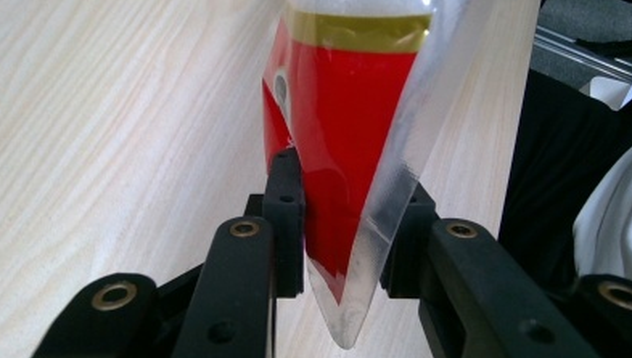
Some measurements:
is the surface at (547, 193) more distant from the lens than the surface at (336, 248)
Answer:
yes
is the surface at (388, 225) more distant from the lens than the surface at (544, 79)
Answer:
no
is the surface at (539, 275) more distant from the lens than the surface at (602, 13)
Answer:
no
